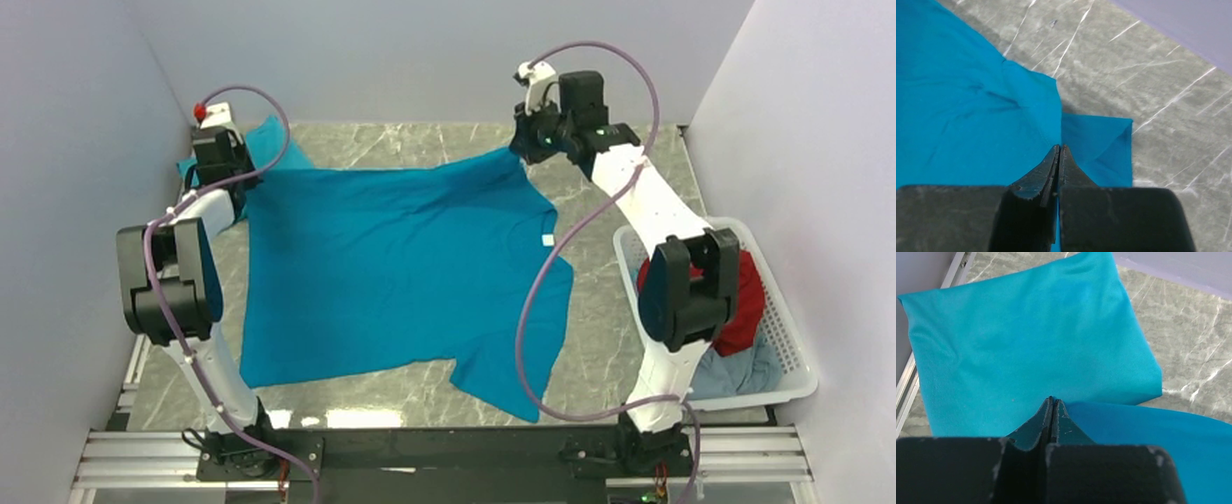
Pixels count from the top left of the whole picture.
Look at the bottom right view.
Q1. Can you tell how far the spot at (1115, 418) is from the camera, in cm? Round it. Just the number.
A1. 23

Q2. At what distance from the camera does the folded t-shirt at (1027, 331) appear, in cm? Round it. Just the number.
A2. 23

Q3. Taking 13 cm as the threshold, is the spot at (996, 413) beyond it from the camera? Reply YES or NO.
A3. YES.

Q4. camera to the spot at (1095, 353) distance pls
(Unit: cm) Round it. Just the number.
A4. 22

